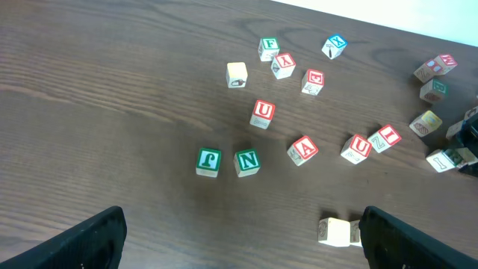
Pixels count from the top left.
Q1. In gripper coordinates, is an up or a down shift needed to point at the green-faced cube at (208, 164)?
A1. down

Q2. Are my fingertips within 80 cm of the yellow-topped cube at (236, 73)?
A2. yes

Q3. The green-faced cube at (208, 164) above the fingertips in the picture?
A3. yes

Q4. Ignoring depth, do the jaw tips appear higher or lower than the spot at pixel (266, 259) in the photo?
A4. higher

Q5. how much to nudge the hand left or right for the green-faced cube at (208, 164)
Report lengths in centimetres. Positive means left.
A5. +4.4

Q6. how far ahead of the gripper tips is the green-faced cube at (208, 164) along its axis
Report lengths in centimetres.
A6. 20.5

